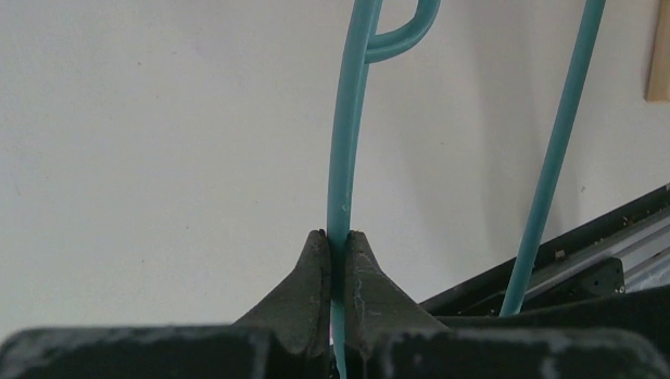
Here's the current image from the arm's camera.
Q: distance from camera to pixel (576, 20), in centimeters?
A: Close to 49.4 cm.
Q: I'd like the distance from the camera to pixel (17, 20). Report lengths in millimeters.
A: 289 mm or so.
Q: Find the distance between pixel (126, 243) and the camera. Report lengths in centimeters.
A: It's 32.7 cm away.
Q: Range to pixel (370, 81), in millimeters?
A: I'd estimate 397 mm.
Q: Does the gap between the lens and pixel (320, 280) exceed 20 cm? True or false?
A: false
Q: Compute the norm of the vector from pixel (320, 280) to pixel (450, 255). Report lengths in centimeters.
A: My estimate is 36.9 cm.
